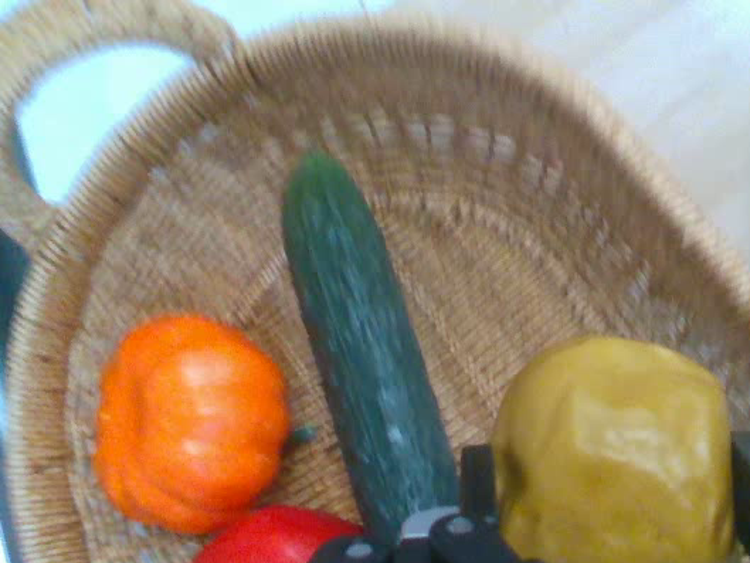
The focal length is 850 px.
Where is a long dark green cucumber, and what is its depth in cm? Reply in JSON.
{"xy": [383, 403], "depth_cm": 29.7}
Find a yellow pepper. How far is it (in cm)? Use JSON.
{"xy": [613, 436], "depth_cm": 15.8}
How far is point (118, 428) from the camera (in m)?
0.31
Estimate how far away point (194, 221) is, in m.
0.34
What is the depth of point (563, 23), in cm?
32.5
